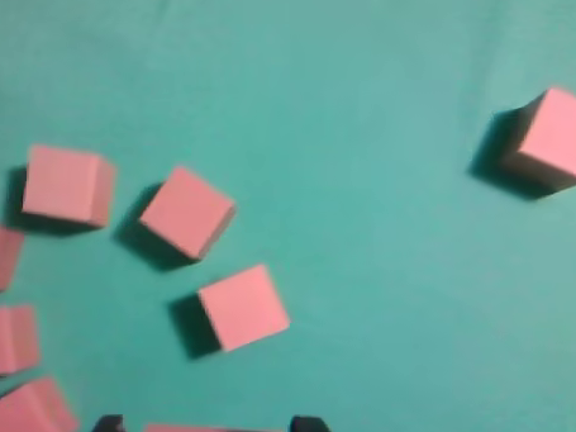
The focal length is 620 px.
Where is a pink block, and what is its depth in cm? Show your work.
Location: (187, 213)
Edges: (159, 192), (220, 235)
Size in pixels = sqrt((220 - 159)^2 + (235 - 192)^2) = 75 px
Physical size ≈ 3.3 cm
Distance = focal length * physical size / size in pixels = 620 * 3.3 / 75 = 27.3 cm
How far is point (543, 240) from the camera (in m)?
0.281
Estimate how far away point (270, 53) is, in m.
0.296
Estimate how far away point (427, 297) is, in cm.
28.5
